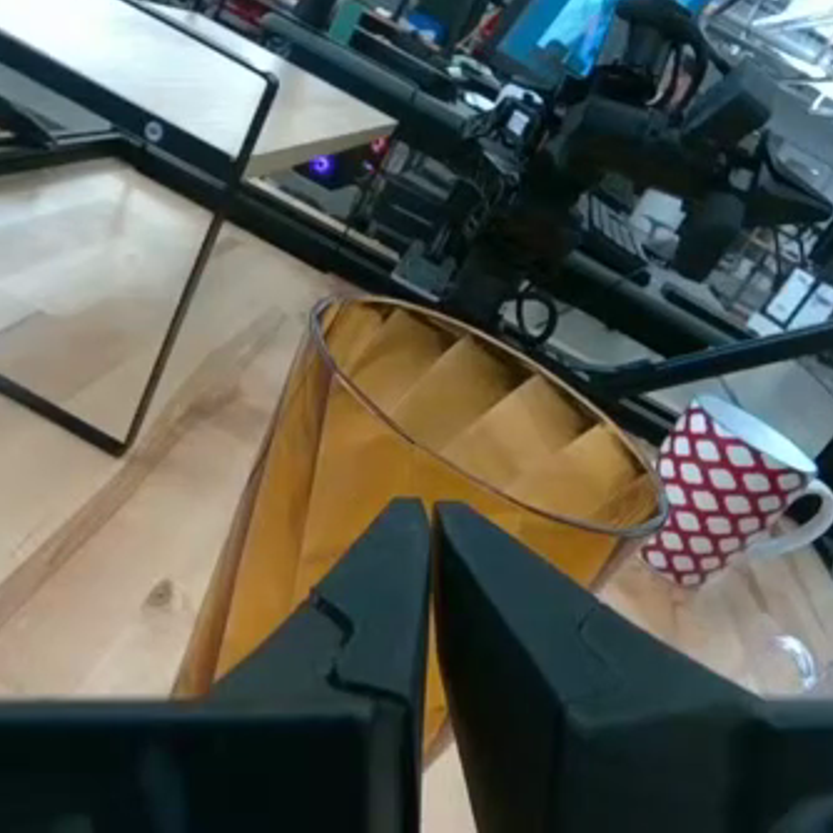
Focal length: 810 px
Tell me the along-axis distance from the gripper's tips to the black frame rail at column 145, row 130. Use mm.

approximately 252 mm

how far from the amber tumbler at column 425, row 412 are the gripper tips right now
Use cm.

approximately 9.1 cm

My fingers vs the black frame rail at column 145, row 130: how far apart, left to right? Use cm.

left: 9.8 cm

